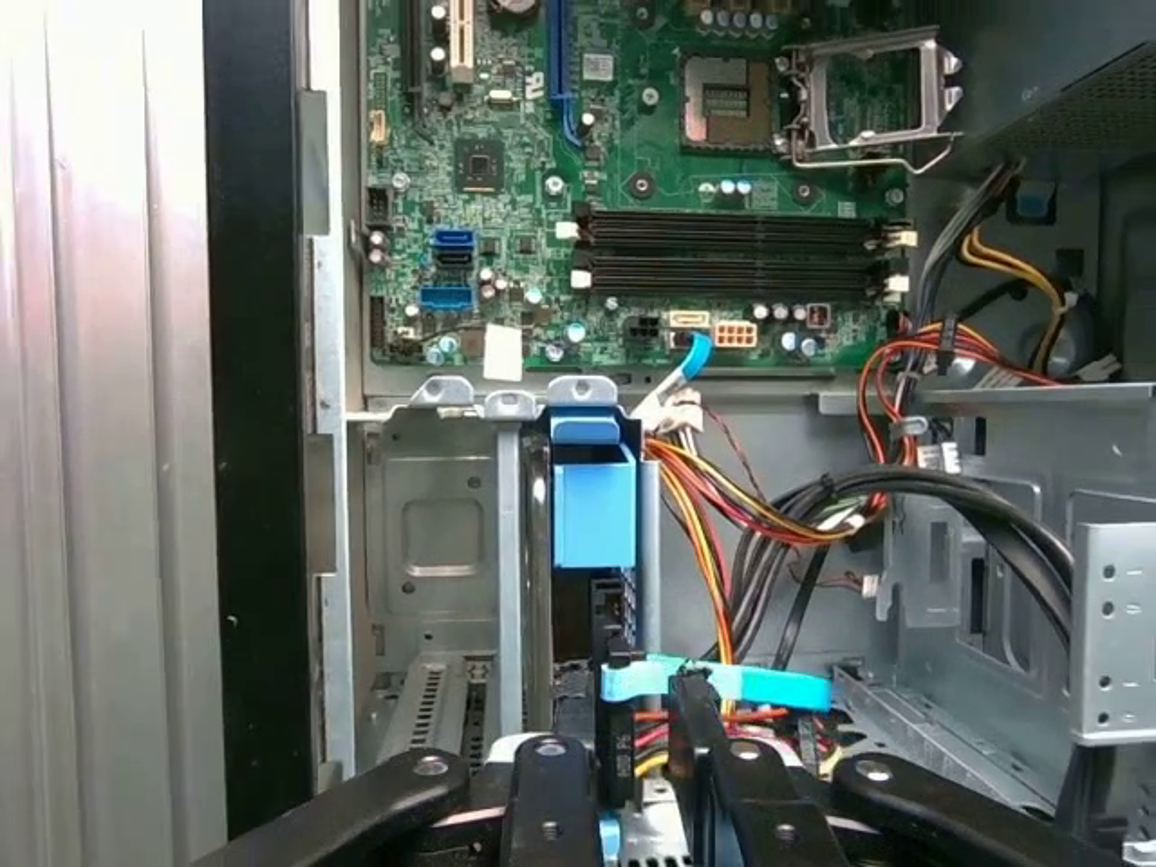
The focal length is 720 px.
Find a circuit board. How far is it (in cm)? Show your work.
Pixel: (660, 112)
Endpoints: (367, 186), (904, 186)
Size in pixels = 904 − 367 = 537 px
Real size ≈ 24.3 cm
Distance = focal length × real size ÷ size in pixels = 720 × 24.3 ÷ 537 = 32.6 cm
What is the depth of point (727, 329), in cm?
31.7
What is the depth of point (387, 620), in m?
0.33
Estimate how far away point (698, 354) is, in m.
0.28
